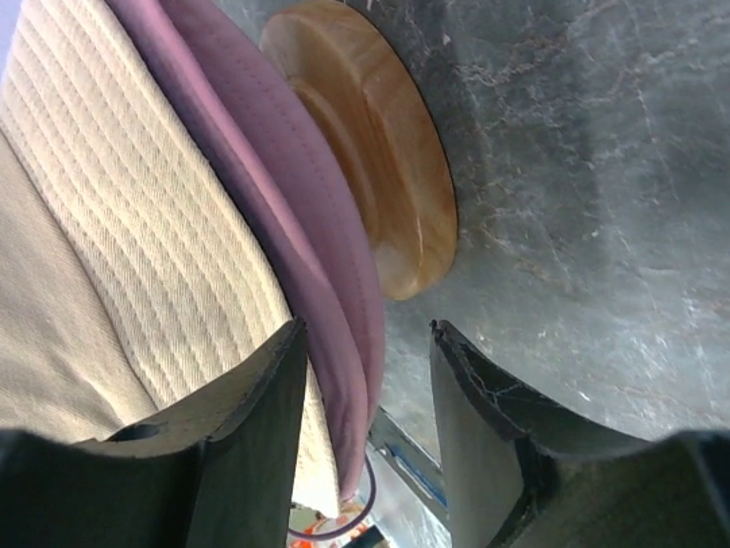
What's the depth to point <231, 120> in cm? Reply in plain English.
Point <231, 120> has a depth from the camera of 15.3 centimetres.

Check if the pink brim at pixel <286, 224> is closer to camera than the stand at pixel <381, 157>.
yes

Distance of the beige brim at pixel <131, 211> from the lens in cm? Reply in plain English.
The estimated depth of the beige brim at pixel <131, 211> from the camera is 15.8 centimetres.

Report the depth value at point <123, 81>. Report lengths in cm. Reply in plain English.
From the viewpoint of this photo, point <123, 81> is 15.0 centimetres away.

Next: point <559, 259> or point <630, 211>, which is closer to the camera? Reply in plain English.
Point <559, 259> and point <630, 211> differ in depth, and the closer of them is point <630, 211>.

